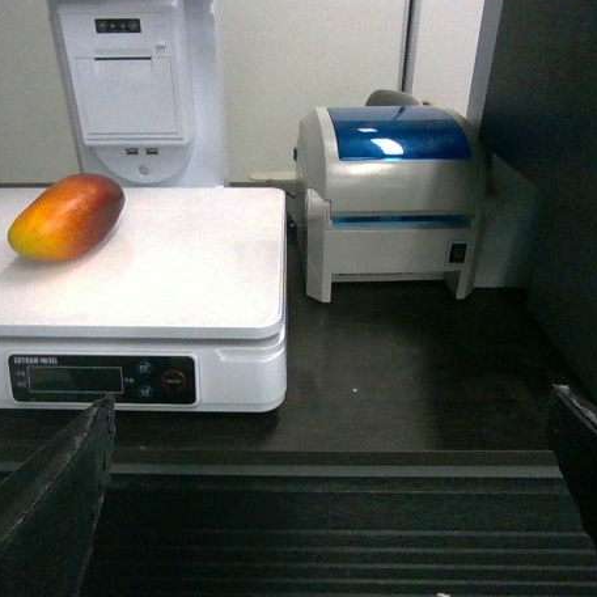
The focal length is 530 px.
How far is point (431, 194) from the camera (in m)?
0.491
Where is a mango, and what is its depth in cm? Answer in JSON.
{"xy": [77, 210], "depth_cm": 42.2}
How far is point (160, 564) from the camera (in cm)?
41.9
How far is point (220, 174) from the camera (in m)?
0.684
